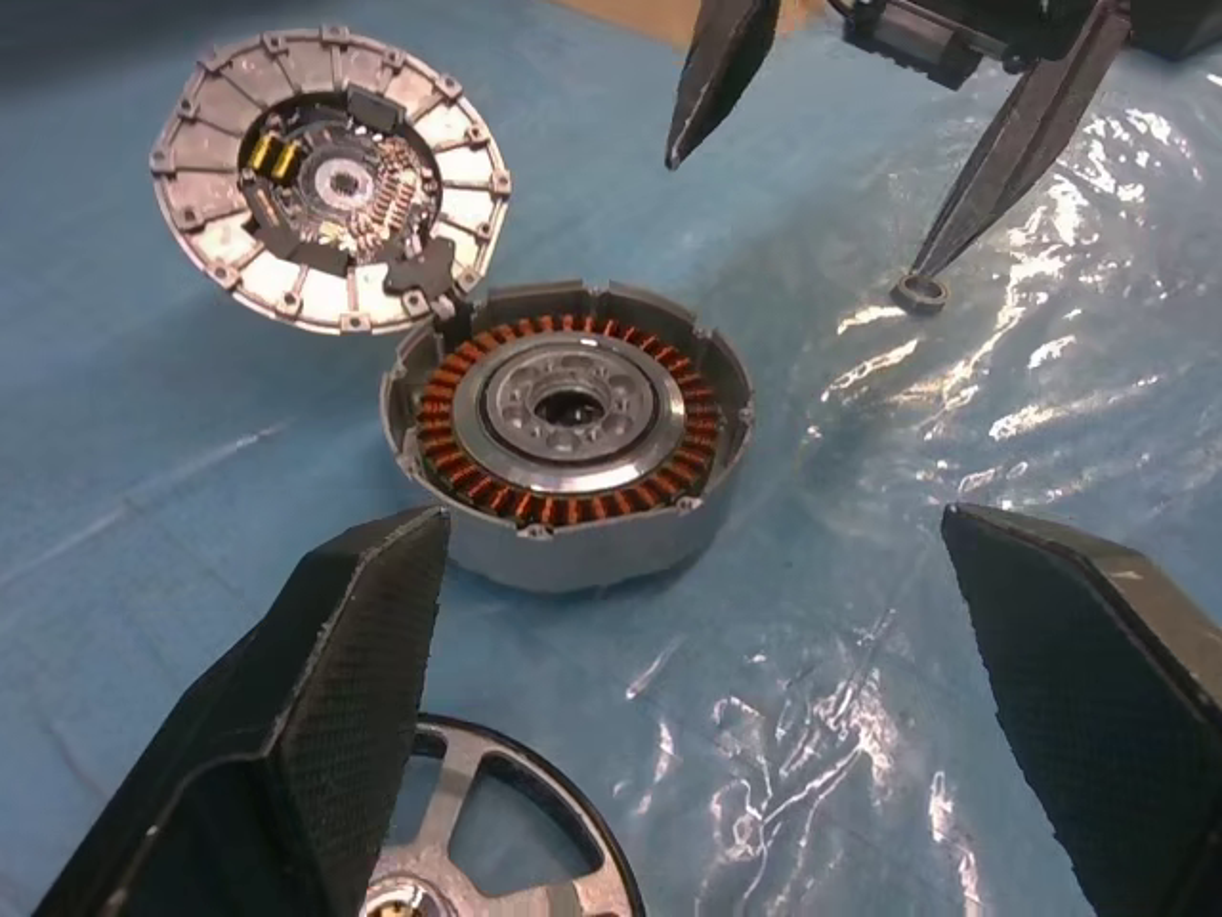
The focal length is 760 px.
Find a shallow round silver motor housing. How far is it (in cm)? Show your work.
Pixel: (569, 415)
Opposite edges: (397, 457), (753, 413)
Size in pixels = sqrt((753 - 397)^2 + (457 - 413)^2) = 359 px
True size: about 8.9 cm
Depth = focal length * true size / size in pixels = 760 * 8.9 / 359 = 18.8 cm
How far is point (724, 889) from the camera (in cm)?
14.9
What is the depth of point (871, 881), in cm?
15.1
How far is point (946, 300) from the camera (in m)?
0.284
